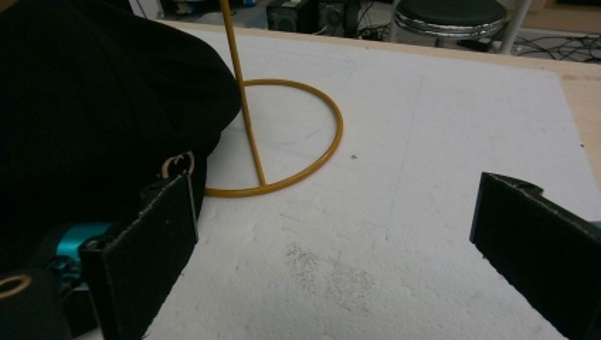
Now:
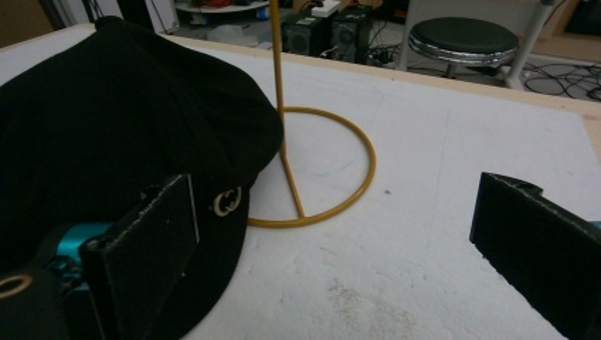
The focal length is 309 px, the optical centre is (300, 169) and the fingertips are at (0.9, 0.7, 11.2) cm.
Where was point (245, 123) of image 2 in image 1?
[197, 89]
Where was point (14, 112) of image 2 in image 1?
out of view
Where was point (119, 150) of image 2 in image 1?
[46, 114]
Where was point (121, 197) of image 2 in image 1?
[46, 163]
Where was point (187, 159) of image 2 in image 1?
[121, 120]
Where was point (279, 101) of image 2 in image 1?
[236, 66]
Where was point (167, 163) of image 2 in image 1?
[98, 125]
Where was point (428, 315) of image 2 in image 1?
[387, 274]
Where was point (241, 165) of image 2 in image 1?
[188, 128]
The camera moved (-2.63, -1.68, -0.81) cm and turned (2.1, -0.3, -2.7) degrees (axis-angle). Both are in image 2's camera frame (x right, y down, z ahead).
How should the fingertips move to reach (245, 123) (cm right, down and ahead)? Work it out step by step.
Same point in image 1: (197, 89)
Lens distortion: small
Without the rotation = (197, 89) rotated by (-2.1, 0.3, 2.7) degrees = (203, 96)
Disparity in x = 203 − 245 = -42 px
Pixels from centre = 203 − 300 = -97 px
Depth = (focal length × move right − pixels from centre × move ahead) / disparity = (309 × (-2.63) − (-97) × (-0.81)) / (-42) = (-812.67 − 78.57) / (-42) = -891.24 / (-42) = 21.2 cm
Right of the camera = (x − centre x) × depth / focal length = (245 − 300) × 21.2 / 309 = -3.8 cm
Down from the camera = (y − centre y) × depth / focal length = (123 − 169) × 21.2 / 309 = -3.2 cm
From the fingertips = (right, down, depth) − fingertips = (-3.8, -3.2, 21.2) − (0.9, 0.7, 11.2) = (-4.7, -3.9, 10.0) cm
Between the fingers? no
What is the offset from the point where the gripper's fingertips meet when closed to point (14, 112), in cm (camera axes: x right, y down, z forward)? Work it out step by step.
Same point in image 1: out of view, so can't triangulate
Depth by eye ≈ 14.5 cm
Right of the camera = (x − centre x) × depth / focal length = (14 − 300) × 14.5 / 309 = -13.4 cm
Down from the camera = (y − centre y) × depth / focal length = (112 − 169) × 14.5 / 309 = -2.7 cm
From the fingertips = (right, down, depth) − fingertips = (-13.4, -2.7, 14.5) − (0.9, 0.7, 11.2) = (-14.3, -3.4, 3.3) cm
Between the fingers? no
